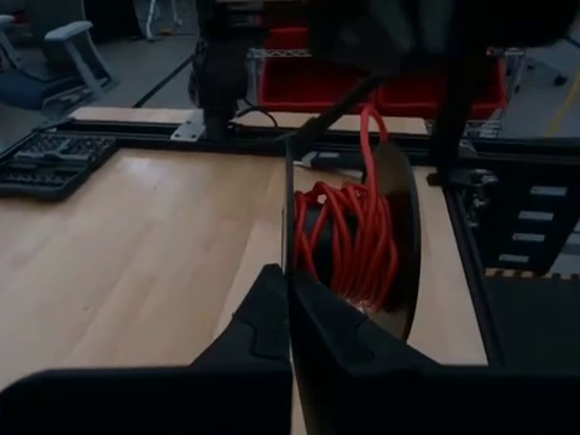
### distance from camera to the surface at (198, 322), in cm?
38.8 cm.

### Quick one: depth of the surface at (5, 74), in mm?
1985 mm.

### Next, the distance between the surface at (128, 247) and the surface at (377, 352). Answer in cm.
46.9 cm.

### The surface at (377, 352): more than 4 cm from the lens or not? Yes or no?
Yes.

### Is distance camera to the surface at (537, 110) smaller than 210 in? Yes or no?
Yes.

